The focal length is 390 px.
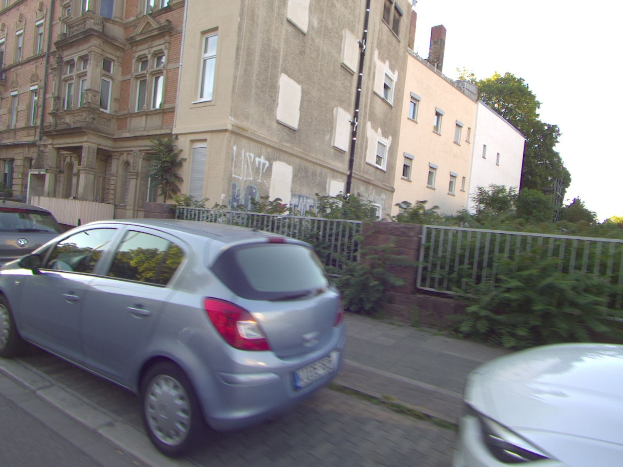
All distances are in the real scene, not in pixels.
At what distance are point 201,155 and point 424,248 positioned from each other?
9551mm

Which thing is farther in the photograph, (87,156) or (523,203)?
(523,203)

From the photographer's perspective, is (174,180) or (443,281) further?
(174,180)

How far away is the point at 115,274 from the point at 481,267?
5.56 metres

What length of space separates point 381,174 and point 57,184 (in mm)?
16825

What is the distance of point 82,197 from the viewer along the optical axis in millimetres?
15968

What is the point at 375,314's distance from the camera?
6844mm

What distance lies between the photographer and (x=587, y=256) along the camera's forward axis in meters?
5.55

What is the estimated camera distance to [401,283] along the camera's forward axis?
6.24 m

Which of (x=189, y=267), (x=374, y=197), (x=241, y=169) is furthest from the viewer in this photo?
(x=374, y=197)

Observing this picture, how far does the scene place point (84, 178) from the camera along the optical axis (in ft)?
52.4

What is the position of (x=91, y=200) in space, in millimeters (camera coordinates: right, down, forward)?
(-9022, -1304, 16265)

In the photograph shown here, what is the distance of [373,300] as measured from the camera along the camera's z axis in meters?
6.62

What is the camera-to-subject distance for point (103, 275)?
311 cm

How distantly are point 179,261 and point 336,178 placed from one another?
53.4 ft

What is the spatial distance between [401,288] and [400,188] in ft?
60.8

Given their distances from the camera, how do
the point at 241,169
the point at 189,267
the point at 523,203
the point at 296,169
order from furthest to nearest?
the point at 523,203, the point at 296,169, the point at 241,169, the point at 189,267

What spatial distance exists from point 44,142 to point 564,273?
78.7 ft

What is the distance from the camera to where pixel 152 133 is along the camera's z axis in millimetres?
14971

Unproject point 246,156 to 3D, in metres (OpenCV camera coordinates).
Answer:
(-2.25, -2.56, 13.59)

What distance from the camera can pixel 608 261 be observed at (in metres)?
5.40

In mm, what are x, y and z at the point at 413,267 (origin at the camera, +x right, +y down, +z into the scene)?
(1764, 572, 6668)

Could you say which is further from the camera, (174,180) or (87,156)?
(87,156)
